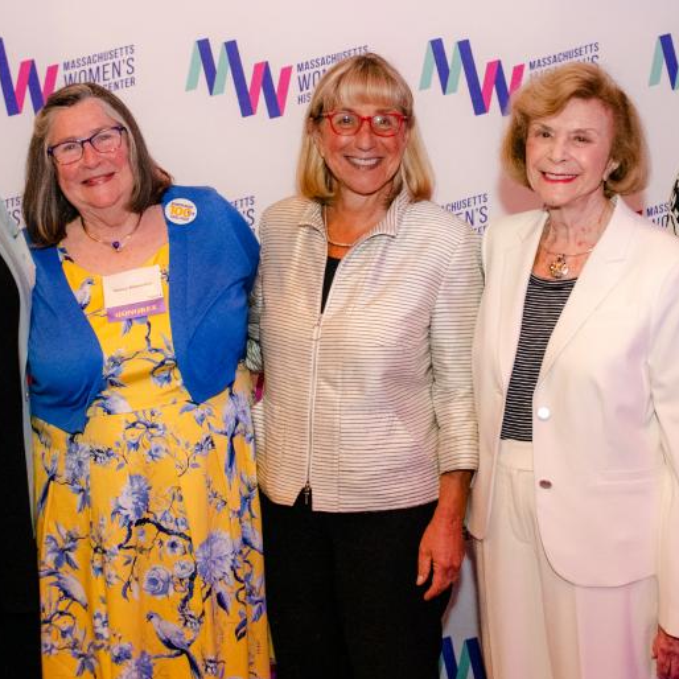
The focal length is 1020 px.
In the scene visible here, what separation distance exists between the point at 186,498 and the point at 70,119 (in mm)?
879

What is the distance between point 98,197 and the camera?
2.28m

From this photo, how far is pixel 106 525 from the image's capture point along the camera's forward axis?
2276 millimetres

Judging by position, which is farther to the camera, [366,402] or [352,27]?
[352,27]

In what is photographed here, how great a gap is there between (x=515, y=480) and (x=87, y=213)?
1133 millimetres

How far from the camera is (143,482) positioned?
2.29m

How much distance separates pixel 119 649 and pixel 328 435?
0.68 metres

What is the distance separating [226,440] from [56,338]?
0.44 m

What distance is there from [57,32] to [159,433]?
4.80 feet

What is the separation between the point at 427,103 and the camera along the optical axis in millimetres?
3046

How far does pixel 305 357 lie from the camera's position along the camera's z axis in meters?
2.20

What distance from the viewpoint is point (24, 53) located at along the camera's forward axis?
3096 millimetres

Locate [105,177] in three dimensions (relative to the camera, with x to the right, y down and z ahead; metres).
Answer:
(-0.52, -0.36, 2.28)

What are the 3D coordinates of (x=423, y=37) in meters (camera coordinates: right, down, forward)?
(0.25, -0.91, 3.00)

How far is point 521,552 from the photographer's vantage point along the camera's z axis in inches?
82.3

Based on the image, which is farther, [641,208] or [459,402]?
[641,208]

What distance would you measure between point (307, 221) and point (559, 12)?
47.6 inches

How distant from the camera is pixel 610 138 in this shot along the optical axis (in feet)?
6.65

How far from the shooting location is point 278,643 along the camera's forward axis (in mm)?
2351

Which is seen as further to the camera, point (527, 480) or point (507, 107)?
point (507, 107)

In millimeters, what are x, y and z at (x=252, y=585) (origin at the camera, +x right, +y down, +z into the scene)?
(-198, 566, 2406)
